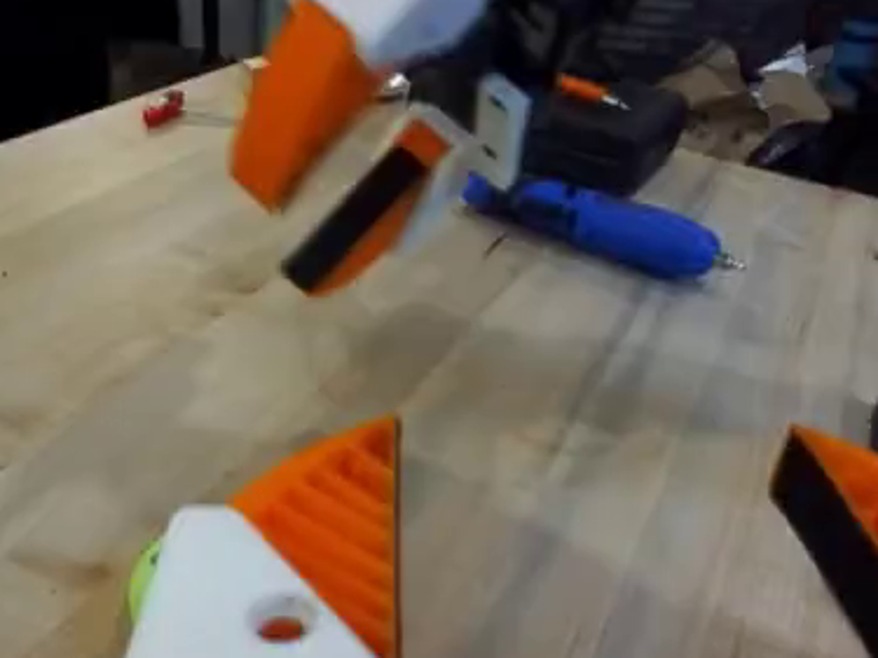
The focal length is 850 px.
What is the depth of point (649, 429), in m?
0.492
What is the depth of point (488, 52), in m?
0.301
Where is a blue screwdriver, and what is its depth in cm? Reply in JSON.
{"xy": [645, 237], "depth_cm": 63.2}
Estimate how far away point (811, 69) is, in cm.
170.4
